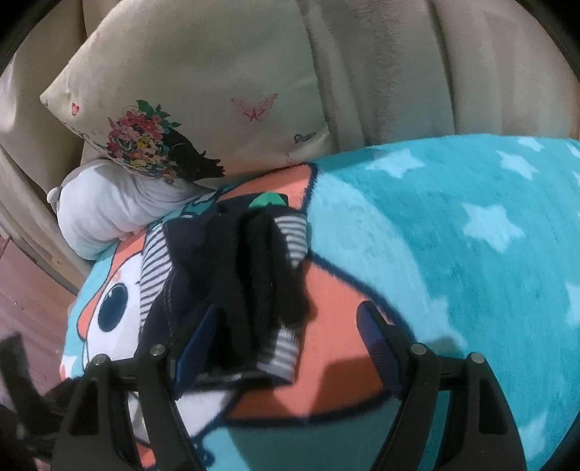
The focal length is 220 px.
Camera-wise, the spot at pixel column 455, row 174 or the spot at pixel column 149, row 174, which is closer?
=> spot at pixel column 455, row 174
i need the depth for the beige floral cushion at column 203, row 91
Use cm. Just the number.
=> 15.2
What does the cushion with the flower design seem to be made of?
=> Fabric
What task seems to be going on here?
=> Folding or picking up clothes
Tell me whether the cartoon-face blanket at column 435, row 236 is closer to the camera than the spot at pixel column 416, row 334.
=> nope
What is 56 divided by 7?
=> 8
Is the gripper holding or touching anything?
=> No, the gripper's fingers look open and empty.
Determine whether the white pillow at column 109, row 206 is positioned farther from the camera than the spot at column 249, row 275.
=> yep
